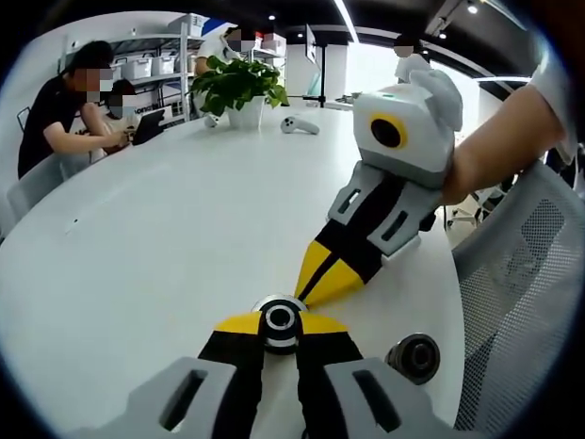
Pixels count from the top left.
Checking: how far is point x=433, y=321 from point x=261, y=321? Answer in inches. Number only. 5.9
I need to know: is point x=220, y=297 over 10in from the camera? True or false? False
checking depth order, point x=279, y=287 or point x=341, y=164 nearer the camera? point x=279, y=287
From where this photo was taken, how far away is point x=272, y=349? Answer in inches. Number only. 4.3
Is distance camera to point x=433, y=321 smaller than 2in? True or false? False
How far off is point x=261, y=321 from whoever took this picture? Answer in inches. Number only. 4.0
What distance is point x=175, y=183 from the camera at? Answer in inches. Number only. 12.6
